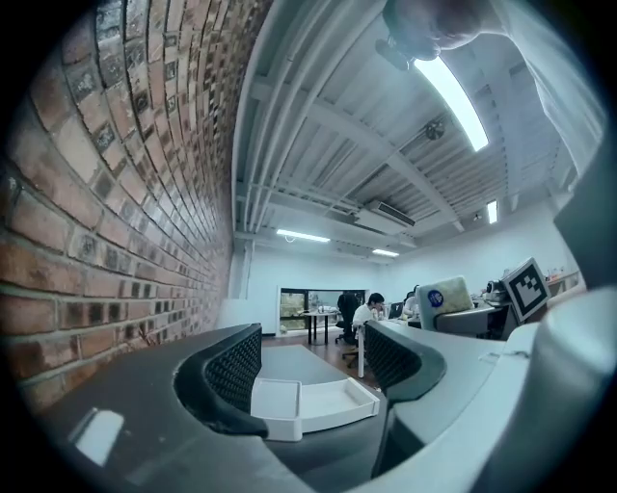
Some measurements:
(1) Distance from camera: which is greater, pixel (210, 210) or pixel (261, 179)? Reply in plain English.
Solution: It's pixel (261, 179).
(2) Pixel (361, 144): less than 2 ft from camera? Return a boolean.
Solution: False
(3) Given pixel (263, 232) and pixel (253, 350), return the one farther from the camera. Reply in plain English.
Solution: Pixel (263, 232) is more distant.
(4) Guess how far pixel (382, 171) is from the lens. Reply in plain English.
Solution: Maybe 6.6 ft.
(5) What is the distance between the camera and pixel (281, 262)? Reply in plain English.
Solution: I'd say 13.2 ft.
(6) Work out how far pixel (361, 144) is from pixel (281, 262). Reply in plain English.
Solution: They're about 11.0 ft apart.
